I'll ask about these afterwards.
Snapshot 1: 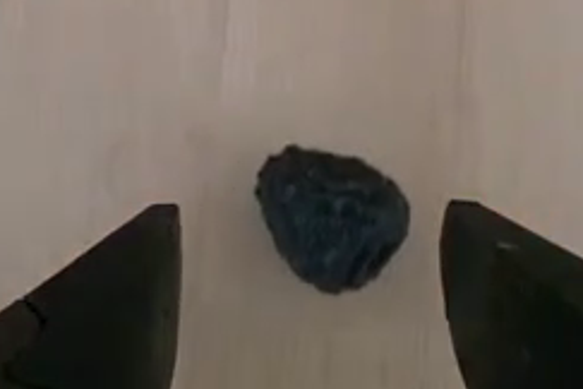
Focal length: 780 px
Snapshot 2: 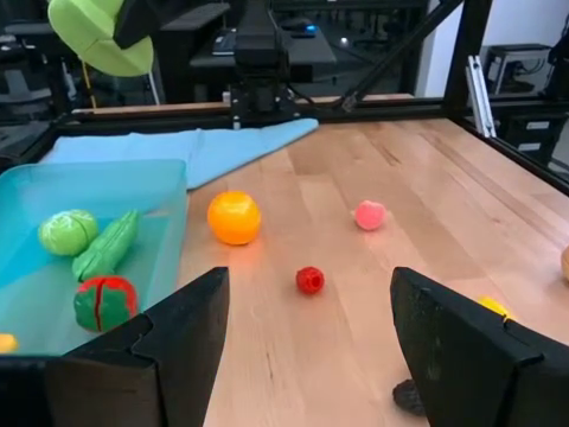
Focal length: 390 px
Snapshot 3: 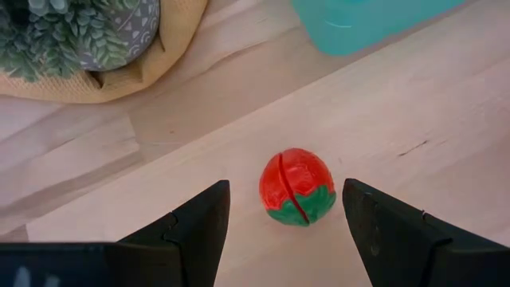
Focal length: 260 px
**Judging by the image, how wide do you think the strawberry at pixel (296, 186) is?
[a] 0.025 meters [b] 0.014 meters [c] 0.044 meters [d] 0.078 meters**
c

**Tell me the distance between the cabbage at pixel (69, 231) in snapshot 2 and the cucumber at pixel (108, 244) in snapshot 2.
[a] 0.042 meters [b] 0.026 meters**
a

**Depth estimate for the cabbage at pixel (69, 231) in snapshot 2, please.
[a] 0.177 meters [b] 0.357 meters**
b

